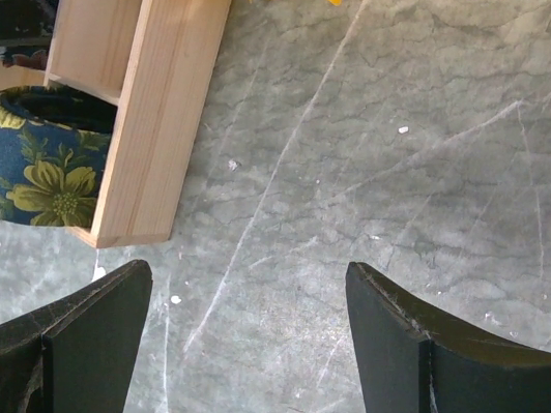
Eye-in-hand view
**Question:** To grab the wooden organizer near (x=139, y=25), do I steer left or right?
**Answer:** Left

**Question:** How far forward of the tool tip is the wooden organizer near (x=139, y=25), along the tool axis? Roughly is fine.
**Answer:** 13 cm

